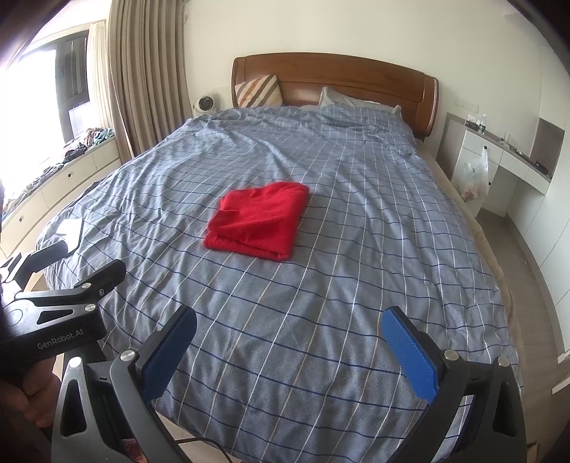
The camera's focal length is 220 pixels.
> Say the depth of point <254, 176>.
66.3 centimeters
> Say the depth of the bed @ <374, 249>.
44.2 centimeters
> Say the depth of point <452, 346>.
27.0 centimeters
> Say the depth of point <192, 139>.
100.8 centimeters
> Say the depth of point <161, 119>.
171.8 centimeters
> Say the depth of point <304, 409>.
23.3 centimeters
